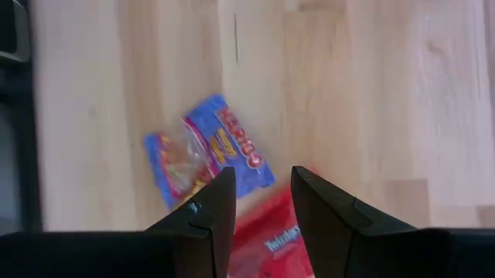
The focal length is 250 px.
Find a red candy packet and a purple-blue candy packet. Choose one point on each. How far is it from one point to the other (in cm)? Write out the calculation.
Red candy packet: at (268, 255), depth ≈ 16.7 cm
Purple-blue candy packet: at (212, 122), depth ≈ 17.4 cm
Gap across the image ≈ 9.8 cm
Depth gap = 17.4 - 16.7 = 0.7 cm
Straight-line distance = √(gap across the image² + depth gap²) = √(9.8² + 0.7²) = 9.8 cm
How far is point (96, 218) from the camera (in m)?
0.182
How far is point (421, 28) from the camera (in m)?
0.168
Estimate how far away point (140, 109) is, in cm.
18.1
